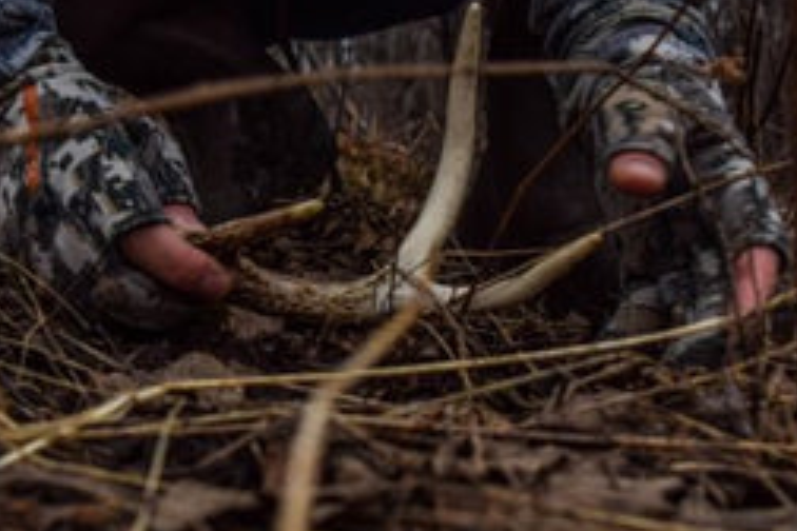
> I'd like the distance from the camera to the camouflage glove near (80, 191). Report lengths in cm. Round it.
85
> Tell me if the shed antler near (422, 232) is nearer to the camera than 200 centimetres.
Yes
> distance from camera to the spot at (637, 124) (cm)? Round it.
82
